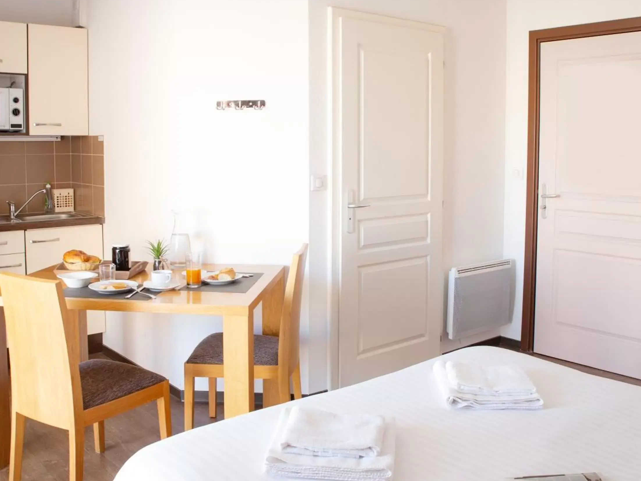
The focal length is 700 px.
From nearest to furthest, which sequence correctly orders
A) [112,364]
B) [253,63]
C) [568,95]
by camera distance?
[112,364], [253,63], [568,95]

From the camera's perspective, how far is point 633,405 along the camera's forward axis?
2.07 metres

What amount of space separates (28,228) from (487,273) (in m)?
2.88

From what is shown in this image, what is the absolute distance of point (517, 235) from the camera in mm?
4776

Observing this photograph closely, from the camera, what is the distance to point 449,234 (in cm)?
448

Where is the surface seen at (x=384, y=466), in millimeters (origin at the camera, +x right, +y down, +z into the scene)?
(142, 506, 1590)

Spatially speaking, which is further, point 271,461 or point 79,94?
point 79,94

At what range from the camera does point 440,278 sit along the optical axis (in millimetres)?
4367

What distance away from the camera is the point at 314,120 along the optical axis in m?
3.60

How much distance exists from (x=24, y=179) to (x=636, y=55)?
3941 millimetres

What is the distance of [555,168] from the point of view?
452 centimetres

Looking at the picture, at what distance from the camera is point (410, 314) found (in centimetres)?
419

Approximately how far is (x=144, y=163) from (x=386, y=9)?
1613 mm

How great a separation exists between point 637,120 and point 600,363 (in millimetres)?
1482

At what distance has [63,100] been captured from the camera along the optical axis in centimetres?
440

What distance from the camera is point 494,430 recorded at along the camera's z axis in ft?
6.18

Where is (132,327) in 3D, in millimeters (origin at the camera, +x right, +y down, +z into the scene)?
(-1131, 523, 4153)

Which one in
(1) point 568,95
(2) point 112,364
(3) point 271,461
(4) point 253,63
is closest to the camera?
(3) point 271,461

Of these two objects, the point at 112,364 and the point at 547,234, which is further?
the point at 547,234

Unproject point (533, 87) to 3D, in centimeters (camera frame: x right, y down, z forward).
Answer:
(136, -98, 456)

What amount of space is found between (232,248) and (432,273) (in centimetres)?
130

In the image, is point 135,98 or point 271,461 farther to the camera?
point 135,98

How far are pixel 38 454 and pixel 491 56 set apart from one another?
3553 mm
